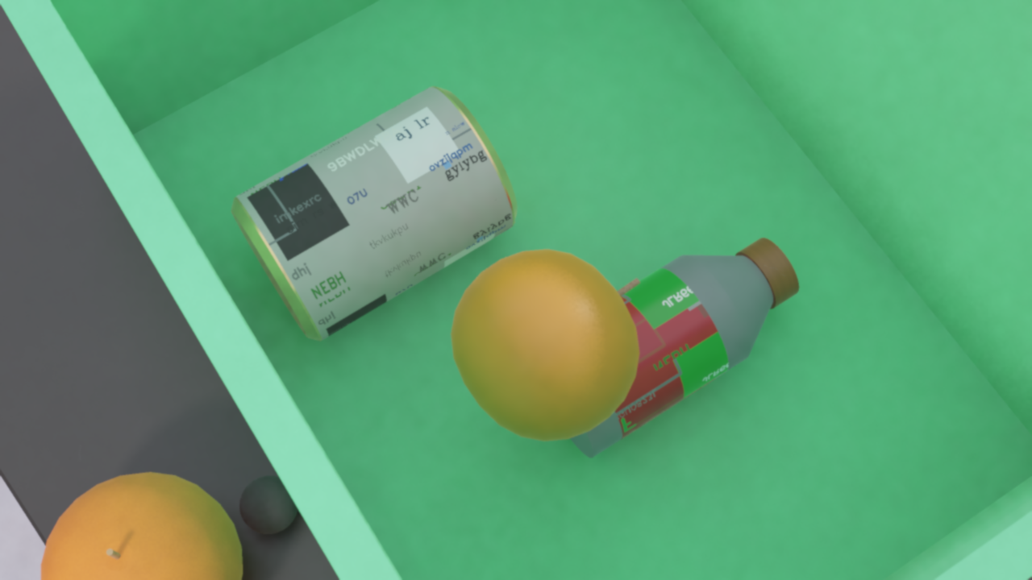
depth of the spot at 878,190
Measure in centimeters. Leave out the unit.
59.0
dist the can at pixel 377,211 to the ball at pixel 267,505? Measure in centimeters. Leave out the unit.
13.5
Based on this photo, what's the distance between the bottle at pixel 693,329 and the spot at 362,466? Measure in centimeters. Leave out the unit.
16.1
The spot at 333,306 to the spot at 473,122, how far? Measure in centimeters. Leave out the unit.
10.0
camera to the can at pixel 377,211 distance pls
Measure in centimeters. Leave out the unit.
54.9
